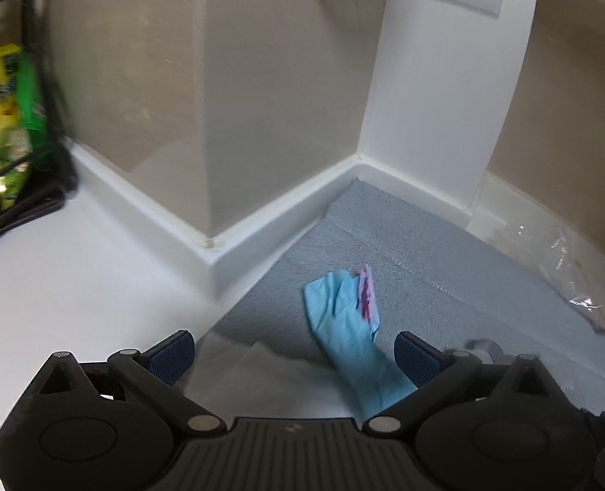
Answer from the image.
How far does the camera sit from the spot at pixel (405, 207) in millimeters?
About 333 millimeters from the camera.
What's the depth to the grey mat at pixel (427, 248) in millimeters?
Estimated at 295 millimeters.
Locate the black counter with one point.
I don't see a black counter.
